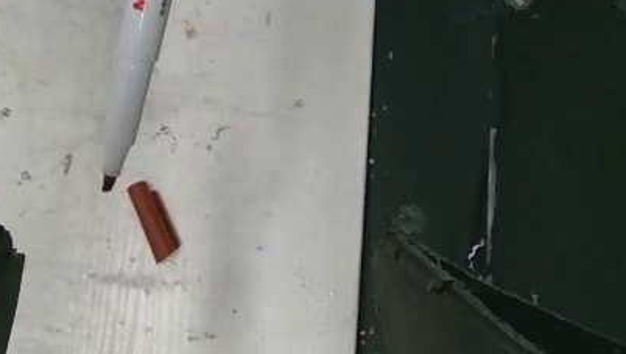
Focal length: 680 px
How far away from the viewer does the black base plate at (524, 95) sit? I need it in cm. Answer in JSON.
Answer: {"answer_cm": 36.7}
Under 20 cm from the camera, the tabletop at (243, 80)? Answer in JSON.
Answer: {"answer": false}
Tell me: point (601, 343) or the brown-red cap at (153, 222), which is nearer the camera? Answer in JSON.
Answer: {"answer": "point (601, 343)"}
